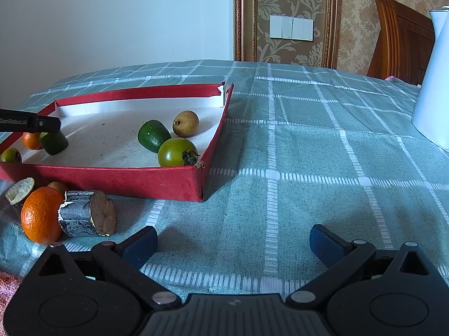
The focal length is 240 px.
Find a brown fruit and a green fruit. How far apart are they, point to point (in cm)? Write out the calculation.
Brown fruit: pixel (186, 122), depth ≈ 24.4 cm
Green fruit: pixel (153, 133), depth ≈ 22.1 cm
Offset across the image ≈ 3.2 cm
Depth offset = 24.4 - 22.1 = 2.3 cm
Total distance = sqrt(offset across the image^2 + depth offset^2) = sqrt(3.2^2 + 2.3^2) = 3.9 cm
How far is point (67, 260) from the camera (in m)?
0.065
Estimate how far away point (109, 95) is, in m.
0.320
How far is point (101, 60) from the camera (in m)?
0.774
